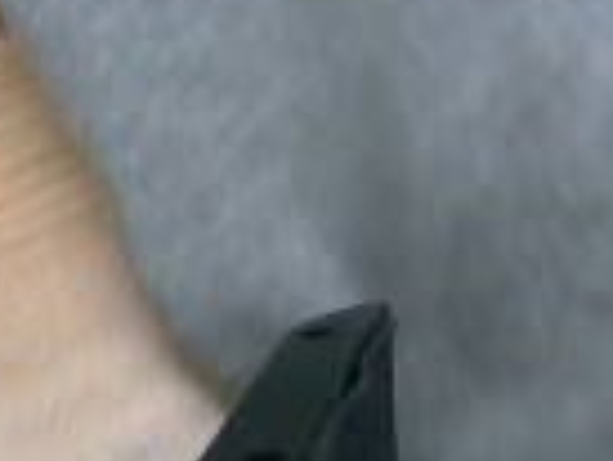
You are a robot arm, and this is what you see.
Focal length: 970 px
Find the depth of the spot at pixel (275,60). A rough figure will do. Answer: 122mm
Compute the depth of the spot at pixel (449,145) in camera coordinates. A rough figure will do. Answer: 105mm
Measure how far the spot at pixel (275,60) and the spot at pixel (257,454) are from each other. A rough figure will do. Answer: 63mm
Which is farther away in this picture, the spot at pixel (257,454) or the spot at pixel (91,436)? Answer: the spot at pixel (91,436)
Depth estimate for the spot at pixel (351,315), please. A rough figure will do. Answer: 94mm
